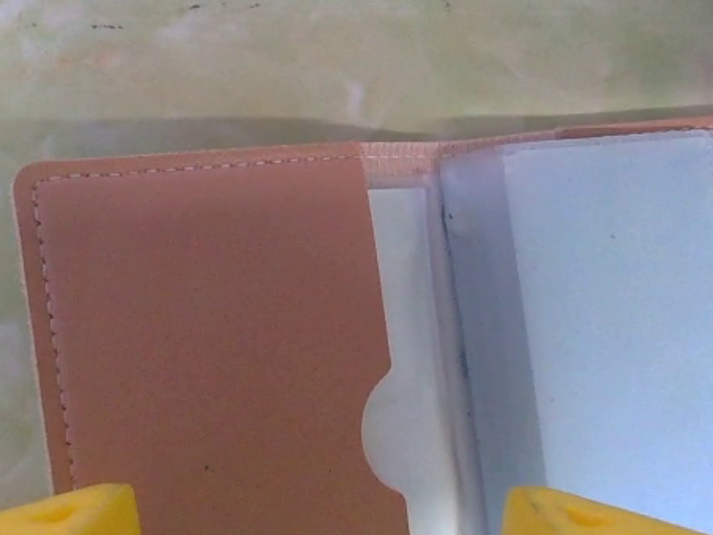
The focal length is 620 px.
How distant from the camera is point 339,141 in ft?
0.406

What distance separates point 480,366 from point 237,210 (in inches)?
2.13

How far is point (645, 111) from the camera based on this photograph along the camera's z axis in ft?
0.452

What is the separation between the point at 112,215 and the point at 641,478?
0.367 feet

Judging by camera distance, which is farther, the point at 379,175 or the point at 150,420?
the point at 379,175

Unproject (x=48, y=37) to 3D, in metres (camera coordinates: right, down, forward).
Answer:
(-0.058, -0.043, 0.113)

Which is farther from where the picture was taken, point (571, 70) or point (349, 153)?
point (571, 70)

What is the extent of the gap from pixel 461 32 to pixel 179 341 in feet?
0.277

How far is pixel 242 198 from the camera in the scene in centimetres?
10.7

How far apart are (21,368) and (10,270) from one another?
0.018 metres

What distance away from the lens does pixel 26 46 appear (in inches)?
4.43

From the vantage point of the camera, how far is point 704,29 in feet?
0.465

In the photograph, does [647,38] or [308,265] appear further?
[647,38]

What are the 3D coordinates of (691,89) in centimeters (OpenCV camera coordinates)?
(7.3, -3.9, 14.0)

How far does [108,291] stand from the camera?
10.0 centimetres

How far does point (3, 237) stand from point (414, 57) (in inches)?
3.42

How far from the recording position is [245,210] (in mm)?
107

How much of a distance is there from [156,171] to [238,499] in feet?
0.189

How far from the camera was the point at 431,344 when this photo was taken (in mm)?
118

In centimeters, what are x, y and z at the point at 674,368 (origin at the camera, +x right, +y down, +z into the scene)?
(6.3, 2.0, 12.6)

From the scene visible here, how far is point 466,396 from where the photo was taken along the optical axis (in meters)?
0.119
